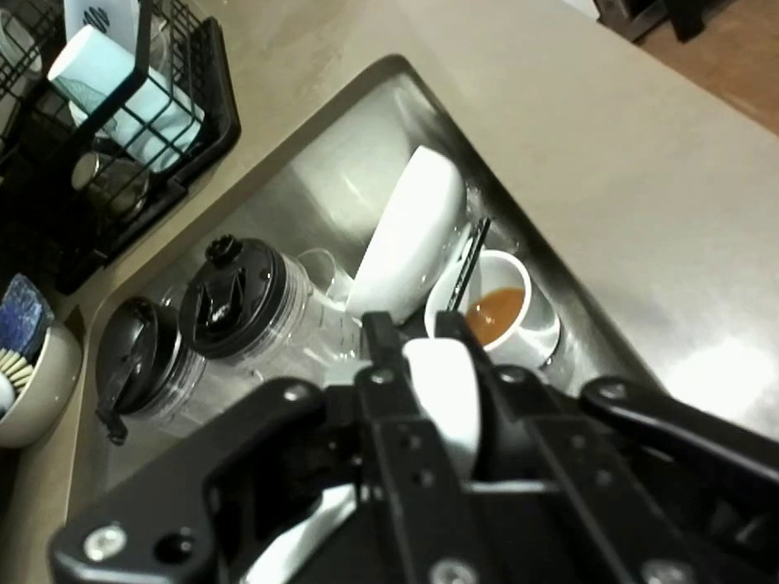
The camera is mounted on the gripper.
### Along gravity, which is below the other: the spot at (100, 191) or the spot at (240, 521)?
The spot at (100, 191) is lower.

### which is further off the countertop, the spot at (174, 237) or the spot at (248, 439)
The spot at (248, 439) is higher.

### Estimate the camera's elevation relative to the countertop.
The camera is at 23.8 centimeters.

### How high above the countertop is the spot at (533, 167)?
Its height is 0.0 centimeters.

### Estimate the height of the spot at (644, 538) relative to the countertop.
It's 15.1 centimeters up.

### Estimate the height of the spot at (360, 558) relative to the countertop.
It's 16.5 centimeters up.

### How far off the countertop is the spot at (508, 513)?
Its height is 14.8 centimeters.

